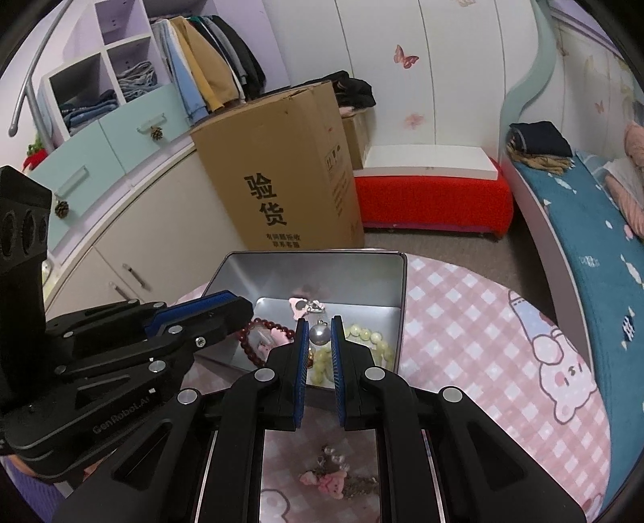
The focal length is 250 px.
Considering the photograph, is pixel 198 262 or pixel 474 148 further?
pixel 474 148

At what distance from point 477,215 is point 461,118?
53.1 cm

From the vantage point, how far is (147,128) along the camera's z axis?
63.4 centimetres

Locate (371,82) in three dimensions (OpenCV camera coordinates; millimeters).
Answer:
(273, -940, 986)

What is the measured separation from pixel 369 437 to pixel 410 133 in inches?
54.63

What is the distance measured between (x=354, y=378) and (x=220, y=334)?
70 millimetres

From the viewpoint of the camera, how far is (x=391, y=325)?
0.627 feet

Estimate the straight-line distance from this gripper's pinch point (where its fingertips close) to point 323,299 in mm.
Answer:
90

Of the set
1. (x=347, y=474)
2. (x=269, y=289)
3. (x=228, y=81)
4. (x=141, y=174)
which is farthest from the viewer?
(x=228, y=81)

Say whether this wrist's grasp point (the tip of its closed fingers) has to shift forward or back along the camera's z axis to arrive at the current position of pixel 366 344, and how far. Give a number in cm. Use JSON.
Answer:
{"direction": "forward", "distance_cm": 5.5}

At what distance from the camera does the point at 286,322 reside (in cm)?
22.1

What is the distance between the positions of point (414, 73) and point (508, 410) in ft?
4.412

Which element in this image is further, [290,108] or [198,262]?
[198,262]

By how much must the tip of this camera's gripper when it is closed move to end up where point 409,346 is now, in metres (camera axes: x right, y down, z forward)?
(0.070, 0.025, 0.048)

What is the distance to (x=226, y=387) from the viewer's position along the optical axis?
0.189 meters

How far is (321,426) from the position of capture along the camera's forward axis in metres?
0.152

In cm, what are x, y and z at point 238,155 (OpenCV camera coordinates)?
(-26.0, -36.5, 72.4)

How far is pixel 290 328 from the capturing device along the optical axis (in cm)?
21.6

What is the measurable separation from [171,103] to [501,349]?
3.750ft

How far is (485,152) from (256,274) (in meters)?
1.435

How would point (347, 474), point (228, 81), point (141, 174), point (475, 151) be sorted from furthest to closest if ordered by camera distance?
point (475, 151) → point (228, 81) → point (141, 174) → point (347, 474)

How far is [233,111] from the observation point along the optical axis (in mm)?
673

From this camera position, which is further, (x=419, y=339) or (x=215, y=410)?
(x=419, y=339)

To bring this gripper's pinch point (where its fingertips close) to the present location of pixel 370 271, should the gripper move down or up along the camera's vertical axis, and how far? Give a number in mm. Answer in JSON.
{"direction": "up", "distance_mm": 34}

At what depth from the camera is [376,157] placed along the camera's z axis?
1.126 metres

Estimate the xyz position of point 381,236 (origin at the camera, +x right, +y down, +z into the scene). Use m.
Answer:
(0.341, -0.170, 1.302)

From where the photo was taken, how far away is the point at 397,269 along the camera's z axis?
0.163 meters
